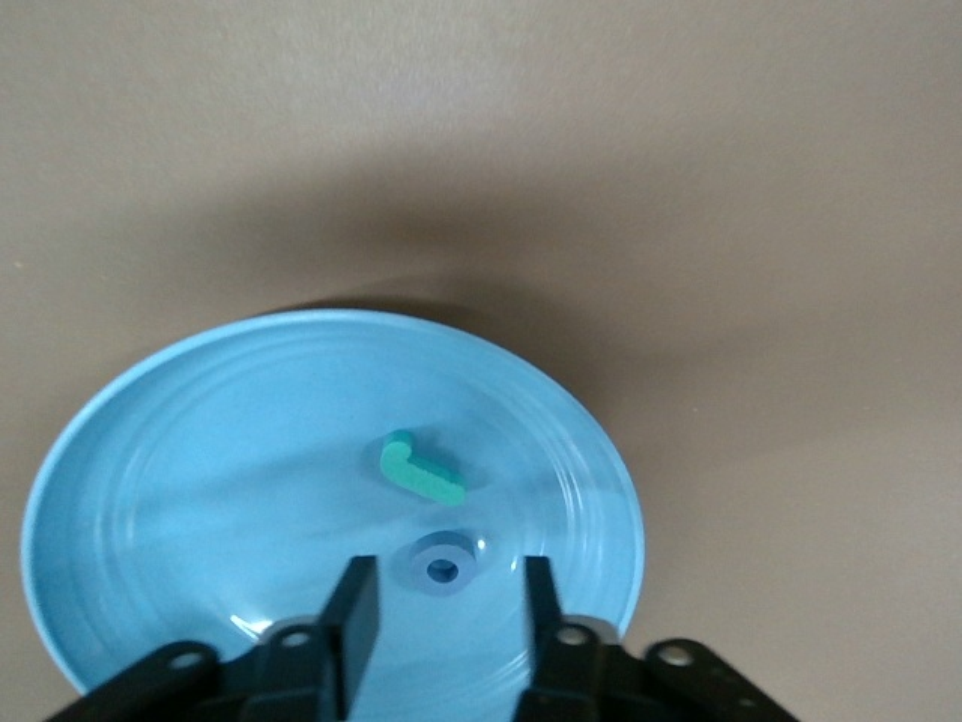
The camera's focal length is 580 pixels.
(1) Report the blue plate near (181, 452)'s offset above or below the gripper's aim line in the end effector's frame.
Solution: Up 3.3 centimeters
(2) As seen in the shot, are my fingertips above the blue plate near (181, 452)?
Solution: No
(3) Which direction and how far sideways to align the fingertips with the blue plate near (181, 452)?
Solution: Left 8.7 centimeters
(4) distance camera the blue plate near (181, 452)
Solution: About 18.6 centimeters
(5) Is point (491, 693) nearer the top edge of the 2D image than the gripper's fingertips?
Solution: No
